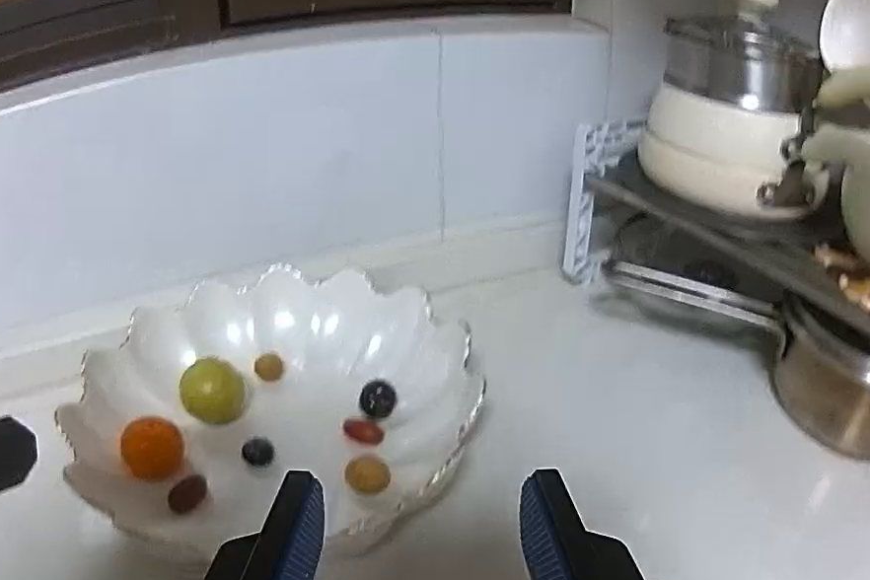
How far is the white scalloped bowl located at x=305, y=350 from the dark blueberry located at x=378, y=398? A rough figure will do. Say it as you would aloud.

nine centimetres

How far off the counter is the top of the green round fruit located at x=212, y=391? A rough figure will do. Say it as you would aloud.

five centimetres

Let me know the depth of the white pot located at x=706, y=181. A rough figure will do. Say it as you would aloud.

forty-two centimetres

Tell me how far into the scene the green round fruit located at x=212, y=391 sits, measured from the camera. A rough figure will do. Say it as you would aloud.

forty-one centimetres

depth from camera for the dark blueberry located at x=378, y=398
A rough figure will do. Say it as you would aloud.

forty-two centimetres

